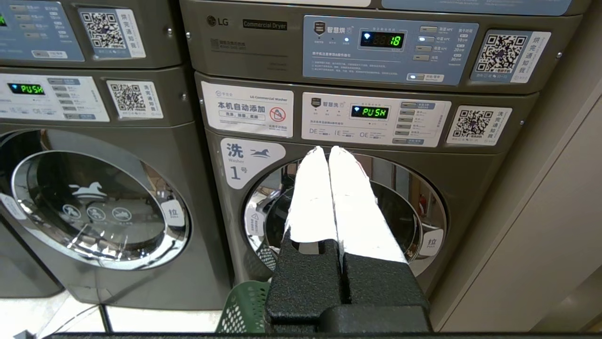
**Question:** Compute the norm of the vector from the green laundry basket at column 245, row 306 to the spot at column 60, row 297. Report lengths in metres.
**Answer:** Approximately 0.841 metres.

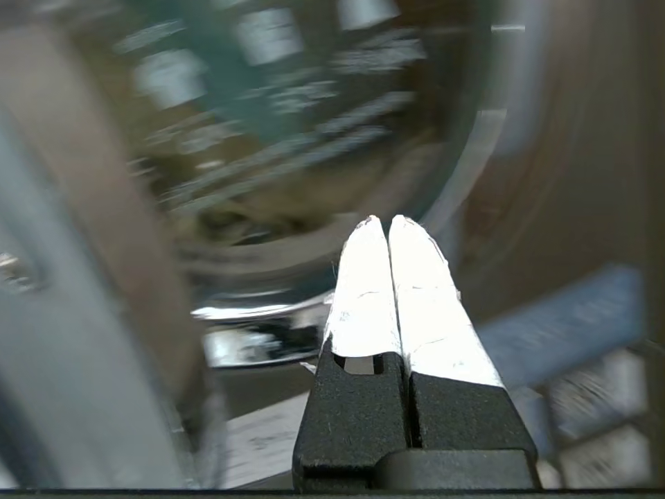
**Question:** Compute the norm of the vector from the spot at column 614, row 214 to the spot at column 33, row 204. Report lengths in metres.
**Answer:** Approximately 0.485 metres.

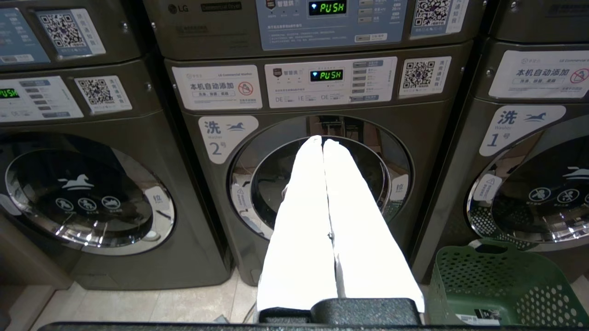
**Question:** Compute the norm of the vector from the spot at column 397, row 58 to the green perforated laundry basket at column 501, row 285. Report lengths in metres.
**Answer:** Approximately 0.994 metres.

